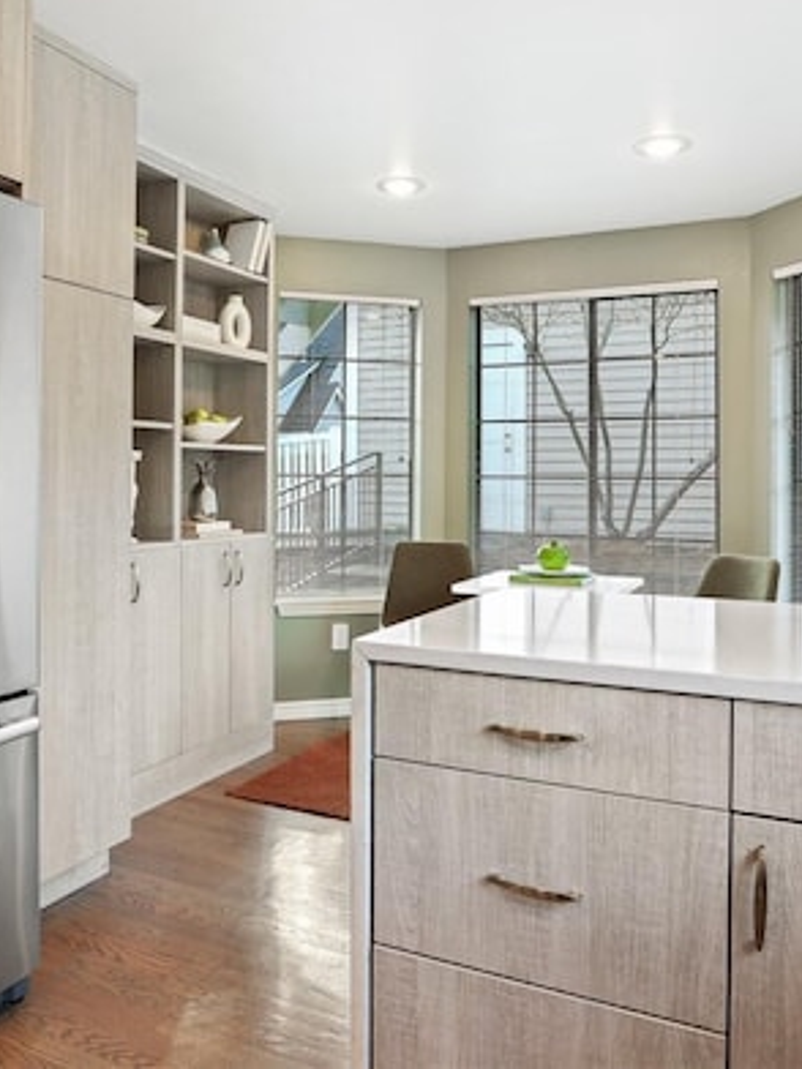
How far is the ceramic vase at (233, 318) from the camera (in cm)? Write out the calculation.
Edge pixels: (234, 293), (237, 348)
Real size ≈ 23.9 cm
Size in pixels = √((237 - 234)² + (348 - 293)²) = 55 px
Focal length ≈ 930 px
Depth = focal length · real size / size in pixels = 930 · 23.9 / 55 = 404.1 cm
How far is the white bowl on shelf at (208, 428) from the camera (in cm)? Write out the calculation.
Edge pixels: (183, 433), (240, 424)
Real size ≈ 24.3 cm
Size in pixels = √((240 - 183)² + (433 - 424)²) = 58 px
Depth = focal length · real size / size in pixels = 930 · 24.3 / 58 = 389.6 cm
